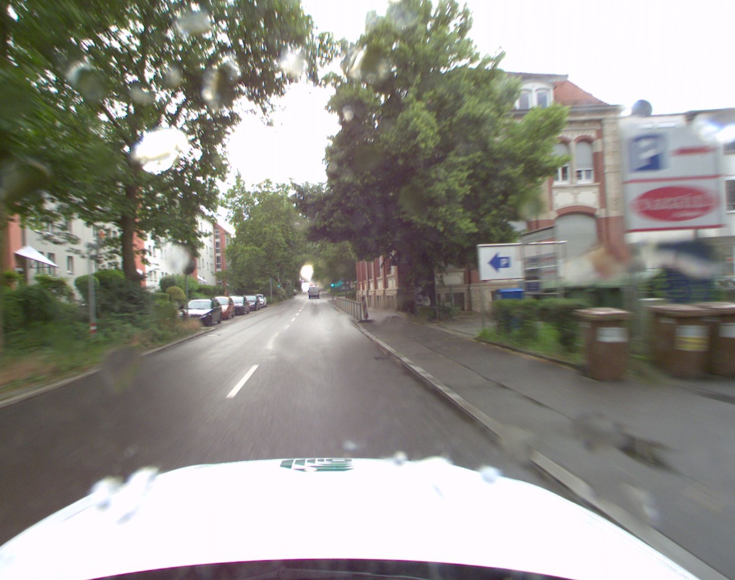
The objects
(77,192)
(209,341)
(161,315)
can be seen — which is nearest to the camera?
(77,192)

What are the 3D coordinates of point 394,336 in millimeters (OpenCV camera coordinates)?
(784, 1496, 14521)

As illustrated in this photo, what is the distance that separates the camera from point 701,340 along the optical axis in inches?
287

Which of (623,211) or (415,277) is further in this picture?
(415,277)

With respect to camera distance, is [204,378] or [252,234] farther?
[252,234]

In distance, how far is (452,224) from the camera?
51.8 ft

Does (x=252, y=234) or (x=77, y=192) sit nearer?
(x=77, y=192)

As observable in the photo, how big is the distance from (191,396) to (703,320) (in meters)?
7.73

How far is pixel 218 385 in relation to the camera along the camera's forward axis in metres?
7.23

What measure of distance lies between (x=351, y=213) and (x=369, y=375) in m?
11.1

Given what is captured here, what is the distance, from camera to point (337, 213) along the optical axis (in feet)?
56.0

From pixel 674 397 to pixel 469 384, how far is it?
250 cm

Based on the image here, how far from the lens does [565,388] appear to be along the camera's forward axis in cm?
673

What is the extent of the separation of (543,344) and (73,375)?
9.46 m

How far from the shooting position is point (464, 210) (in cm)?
1744

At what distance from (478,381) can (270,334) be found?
1050 cm

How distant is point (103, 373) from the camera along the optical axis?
857cm

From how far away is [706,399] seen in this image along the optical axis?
19.2ft

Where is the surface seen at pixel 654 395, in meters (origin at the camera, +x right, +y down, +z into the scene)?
(3.59, 1.33, 6.13)

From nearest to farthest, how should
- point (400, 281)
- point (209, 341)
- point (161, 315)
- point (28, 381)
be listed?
point (28, 381) < point (209, 341) < point (161, 315) < point (400, 281)

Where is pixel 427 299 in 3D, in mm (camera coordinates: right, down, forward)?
(2474, 397, 19410)

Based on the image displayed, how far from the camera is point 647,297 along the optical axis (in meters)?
8.94

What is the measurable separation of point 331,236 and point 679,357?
1402cm
